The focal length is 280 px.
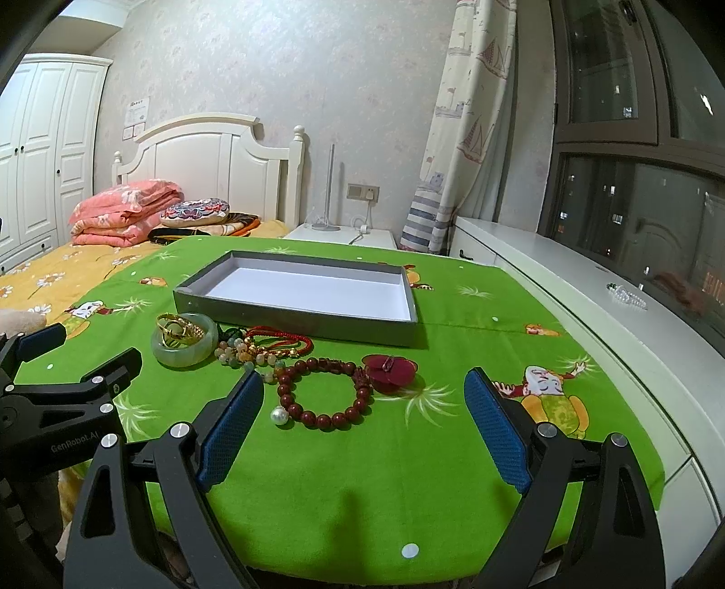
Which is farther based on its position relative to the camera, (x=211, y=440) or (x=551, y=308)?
(x=551, y=308)

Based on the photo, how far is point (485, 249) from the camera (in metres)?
0.735

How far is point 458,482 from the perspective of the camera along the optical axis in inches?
6.12

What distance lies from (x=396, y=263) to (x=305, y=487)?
45.3cm

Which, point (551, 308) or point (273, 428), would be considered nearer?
point (273, 428)

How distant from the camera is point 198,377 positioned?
0.215 metres

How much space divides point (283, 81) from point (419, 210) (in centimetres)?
109.8

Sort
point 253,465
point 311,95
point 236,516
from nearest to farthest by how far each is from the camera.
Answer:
1. point 236,516
2. point 253,465
3. point 311,95

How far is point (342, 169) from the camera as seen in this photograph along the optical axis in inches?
55.50

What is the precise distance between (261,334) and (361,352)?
4.15 inches

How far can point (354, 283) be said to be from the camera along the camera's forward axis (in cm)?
42.8

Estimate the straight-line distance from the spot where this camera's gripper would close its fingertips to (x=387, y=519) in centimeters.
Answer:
9.7

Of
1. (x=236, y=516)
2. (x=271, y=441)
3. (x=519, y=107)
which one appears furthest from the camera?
(x=519, y=107)

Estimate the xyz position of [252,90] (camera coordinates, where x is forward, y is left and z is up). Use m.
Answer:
(1.198, 0.653, 1.217)

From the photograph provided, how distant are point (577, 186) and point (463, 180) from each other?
19.27 inches

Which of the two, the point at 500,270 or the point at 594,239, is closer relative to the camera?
the point at 500,270

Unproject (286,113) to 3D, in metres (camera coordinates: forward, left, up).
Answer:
(1.269, 0.436, 1.042)

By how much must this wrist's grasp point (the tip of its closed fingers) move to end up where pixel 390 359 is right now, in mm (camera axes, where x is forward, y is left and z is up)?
(113, -22, -16)

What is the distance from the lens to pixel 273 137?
52.30 inches

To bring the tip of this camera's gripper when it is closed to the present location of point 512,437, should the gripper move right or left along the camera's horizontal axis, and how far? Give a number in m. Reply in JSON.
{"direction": "right", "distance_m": 0.044}

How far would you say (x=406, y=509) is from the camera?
137mm

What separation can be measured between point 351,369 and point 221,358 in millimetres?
123

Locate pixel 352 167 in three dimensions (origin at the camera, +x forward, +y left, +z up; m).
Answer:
(1.407, 0.064, 0.716)

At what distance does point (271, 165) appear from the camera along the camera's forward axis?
1.355m

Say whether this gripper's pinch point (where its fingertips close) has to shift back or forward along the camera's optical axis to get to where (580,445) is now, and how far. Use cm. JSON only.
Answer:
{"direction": "back", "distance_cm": 7.0}

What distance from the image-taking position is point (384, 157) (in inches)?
54.28

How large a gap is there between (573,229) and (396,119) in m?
1.049
